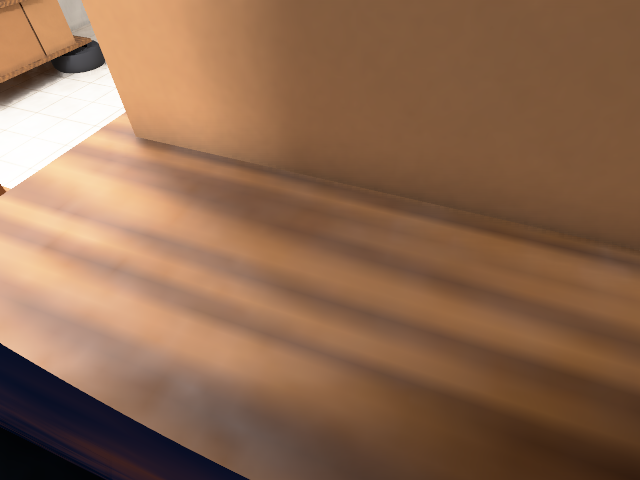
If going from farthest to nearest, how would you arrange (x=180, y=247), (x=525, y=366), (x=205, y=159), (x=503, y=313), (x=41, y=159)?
(x=41, y=159)
(x=205, y=159)
(x=180, y=247)
(x=503, y=313)
(x=525, y=366)

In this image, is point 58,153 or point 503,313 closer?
point 503,313

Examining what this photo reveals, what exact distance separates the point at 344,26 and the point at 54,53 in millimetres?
4229

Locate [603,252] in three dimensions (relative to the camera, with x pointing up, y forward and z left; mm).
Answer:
(-8, 246, -186)

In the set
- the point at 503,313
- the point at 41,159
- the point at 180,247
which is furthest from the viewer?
the point at 41,159

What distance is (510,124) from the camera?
220 millimetres

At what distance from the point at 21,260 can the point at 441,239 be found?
274 millimetres

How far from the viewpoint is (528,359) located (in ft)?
0.64

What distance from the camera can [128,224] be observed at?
26.3 centimetres

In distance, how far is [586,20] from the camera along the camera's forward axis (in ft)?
0.58

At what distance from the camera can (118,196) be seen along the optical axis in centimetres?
28.4

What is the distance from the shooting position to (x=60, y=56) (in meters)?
3.49

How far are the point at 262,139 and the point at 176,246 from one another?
107 mm

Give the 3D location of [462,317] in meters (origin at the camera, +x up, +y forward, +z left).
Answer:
(-0.044, 0.211, -0.080)

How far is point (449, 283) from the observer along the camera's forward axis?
228mm

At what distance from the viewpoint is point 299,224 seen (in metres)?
0.26

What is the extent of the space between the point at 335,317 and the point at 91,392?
0.13 meters

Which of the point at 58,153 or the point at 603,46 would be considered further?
the point at 58,153

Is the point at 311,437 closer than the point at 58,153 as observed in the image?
Yes

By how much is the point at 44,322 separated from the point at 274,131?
0.19m

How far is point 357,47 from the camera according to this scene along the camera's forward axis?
0.22m

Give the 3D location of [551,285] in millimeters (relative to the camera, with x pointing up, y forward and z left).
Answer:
(-28, 227, -140)

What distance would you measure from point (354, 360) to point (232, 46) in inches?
8.33
